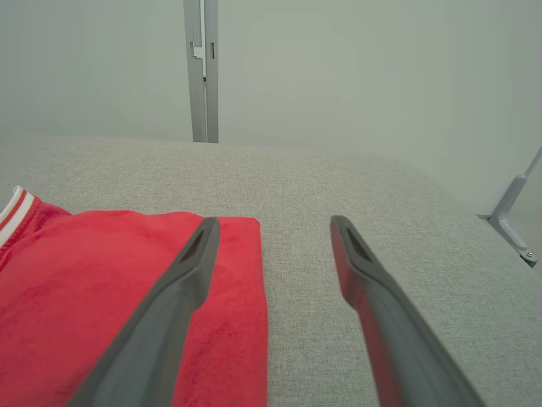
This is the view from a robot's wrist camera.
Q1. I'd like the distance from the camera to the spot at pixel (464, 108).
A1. 0.718 meters

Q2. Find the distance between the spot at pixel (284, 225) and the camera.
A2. 0.306 meters

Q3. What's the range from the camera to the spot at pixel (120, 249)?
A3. 0.207 meters

